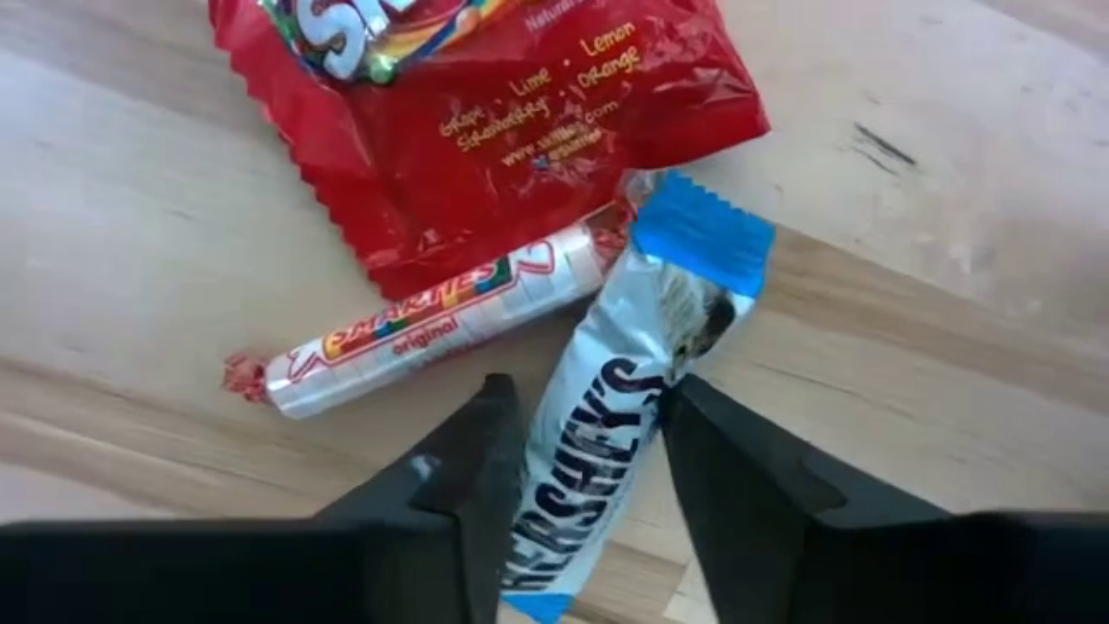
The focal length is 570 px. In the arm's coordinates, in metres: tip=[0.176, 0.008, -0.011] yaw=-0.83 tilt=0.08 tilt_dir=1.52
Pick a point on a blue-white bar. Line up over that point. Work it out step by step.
Blue-white bar: pixel (598, 441)
Where the gripper would land: (606, 405)
Offset right in the picture ≈ -0.001 m
Offset up in the picture ≈ 0.001 m
Picture right, in the arm's axes = (cos(yaw), sin(yaw)) = (cos(-0.83), sin(-0.83)) = (0.675, -0.738)
Picture up, in the arm's axes = (-sin(yaw), cos(yaw)) = (0.738, 0.675)
Move = offset right · picture right + offset up · picture up = -0.001 · (0.675, -0.738) + 0.001 · (0.738, 0.675) = (0.000, 0.001) m
Target = tip + move = (0.176, 0.008) + (0.000, 0.001) = (0.176, 0.009) m
Length of the move = √(0.000² + 0.001²) = 0.001 m
Already lined up (within 0.02 m)? 0.001 < 0.02, so yes
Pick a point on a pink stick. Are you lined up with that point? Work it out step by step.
Pink stick: pixel (442, 321)
Where the gripper would land: (606, 405)
Offset right in the picture ≈ -0.028 m
Offset up in the picture ≈ 0.019 m
Picture right, in the arm's axes = (cos(yaw), sin(yaw)) = (cos(-0.83), sin(-0.83)) = (0.675, -0.738)
Picture up, in the arm's axes = (-sin(yaw), cos(yaw)) = (0.738, 0.675)
Move = offset right · picture right + offset up · picture up = -0.028 · (0.675, -0.738) + 0.019 · (0.738, 0.675) = (-0.005, 0.033) m
Target = tip + move = (0.176, 0.008) + (-0.005, 0.033) = (0.171, 0.041) m
Length of the move = √((-0.005)² + 0.033²) = 0.033 m
Lined up (within 0.02 m)? 0.033 ≥ 0.02, so no
